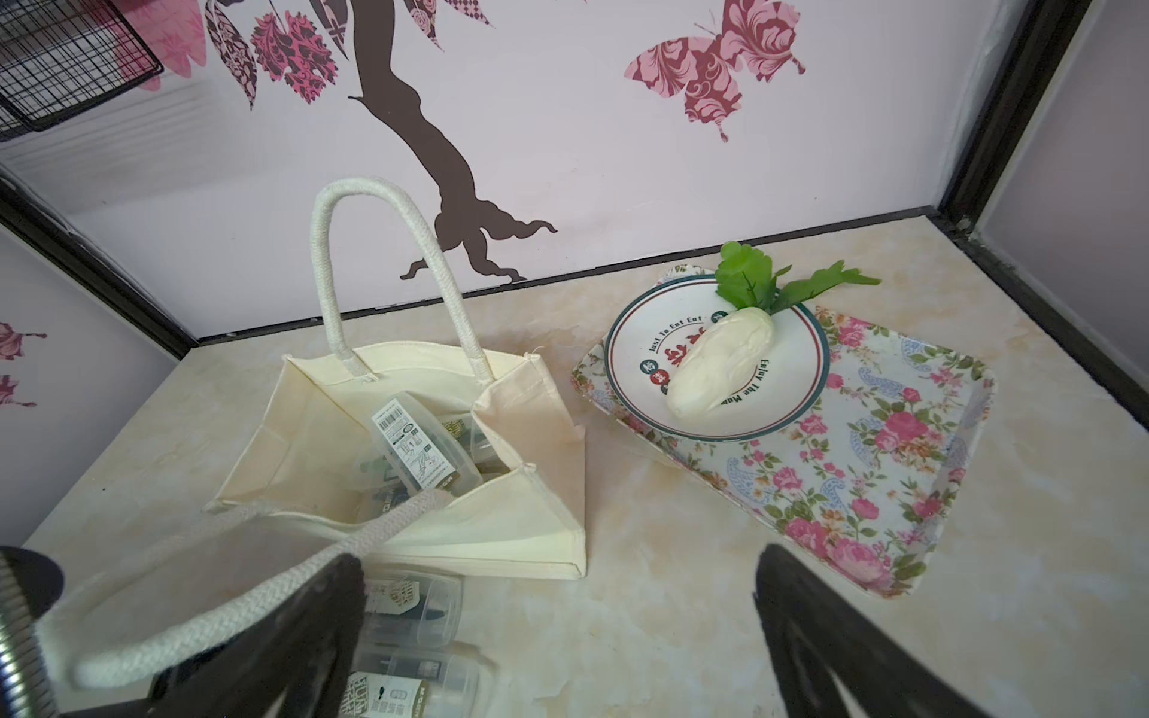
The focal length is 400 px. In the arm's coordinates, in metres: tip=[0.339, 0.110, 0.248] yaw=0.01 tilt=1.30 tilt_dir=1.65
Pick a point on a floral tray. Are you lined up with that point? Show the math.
Floral tray: at (851, 480)
Going straight down, the gripper lands: below the image
Error right in the image ≈ 0.167 m
Error up in the image ≈ 0.126 m
Image right, in the arm's axes = (cos(yaw), sin(yaw)) = (cos(0.01), sin(0.01)) = (1.000, 0.010)
Image up, in the arm's axes = (-sin(yaw), cos(yaw)) = (-0.010, 1.000)
Move = error right * image right + error up * image up = 0.167 * (1.000, 0.010) + 0.126 * (-0.010, 1.000) = (0.166, 0.128) m
Target = tip + move = (0.339, 0.110) + (0.166, 0.128) = (0.505, 0.238) m
Distance to move = sqrt(0.166^2 + 0.128^2) = 0.210 m
Lined up (within 0.02 m)? 0.210 >= 0.02, so no
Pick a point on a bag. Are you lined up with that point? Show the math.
Bag: at (508, 529)
Going straight down, the gripper lands: below the image
Error right in the image ≈ -0.086 m
Error up in the image ≈ 0.093 m
Image right, in the arm's axes = (cos(yaw), sin(yaw)) = (cos(0.01), sin(0.01)) = (1.000, 0.010)
Image up, in the arm's axes = (-sin(yaw), cos(yaw)) = (-0.010, 1.000)
Move = error right * image right + error up * image up = -0.086 * (1.000, 0.010) + 0.093 * (-0.010, 1.000) = (-0.087, 0.092) m
Target = tip + move = (0.339, 0.110) + (-0.087, 0.092) = (0.252, 0.202) m
Distance to move = sqrt((-0.087)^2 + 0.092^2) = 0.127 m
Lined up (within 0.02 m)? 0.127 >= 0.02, so no
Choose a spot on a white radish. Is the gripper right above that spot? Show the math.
White radish: at (720, 365)
Going straight down, the gripper lands: below the image
Error right in the image ≈ 0.092 m
Error up in the image ≈ 0.207 m
Image right, in the arm's axes = (cos(yaw), sin(yaw)) = (cos(0.01), sin(0.01)) = (1.000, 0.010)
Image up, in the arm's axes = (-sin(yaw), cos(yaw)) = (-0.010, 1.000)
Move = error right * image right + error up * image up = 0.092 * (1.000, 0.010) + 0.207 * (-0.010, 1.000) = (0.090, 0.208) m
Target = tip + move = (0.339, 0.110) + (0.090, 0.208) = (0.429, 0.318) m
Distance to move = sqrt(0.090^2 + 0.208^2) = 0.227 m
Lined up (within 0.02 m)? 0.227 >= 0.02, so no
